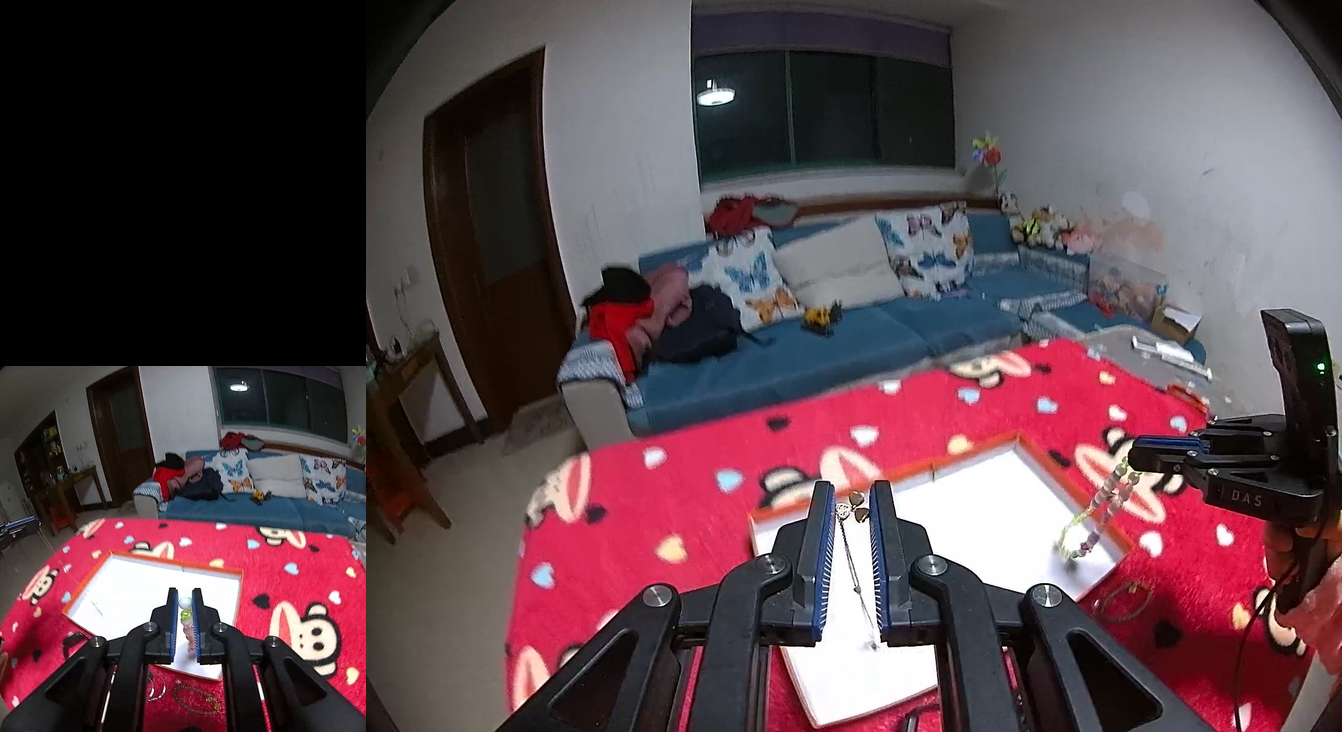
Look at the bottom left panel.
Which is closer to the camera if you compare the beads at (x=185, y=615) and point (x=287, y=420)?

the beads at (x=185, y=615)

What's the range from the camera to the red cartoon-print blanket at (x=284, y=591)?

10.6 inches

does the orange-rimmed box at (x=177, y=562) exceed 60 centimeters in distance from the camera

no

